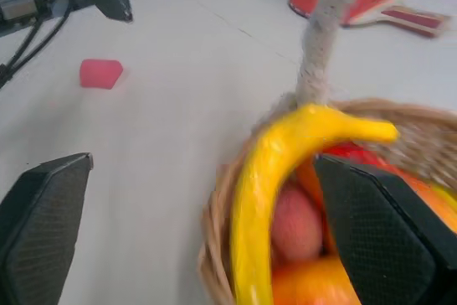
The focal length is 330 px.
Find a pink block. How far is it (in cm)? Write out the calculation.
Position in the image: (97, 73)
Edge pixels: (79, 72), (118, 75)
Size in pixels = √((118 − 79)² + (75 − 72)²) = 39 px
Real size ≈ 5.4 cm
Distance = focal length × real size / size in pixels = 330 × 5.4 / 39 = 45.7 cm
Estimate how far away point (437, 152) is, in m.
0.230
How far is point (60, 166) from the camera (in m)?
0.081
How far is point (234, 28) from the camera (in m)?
0.519
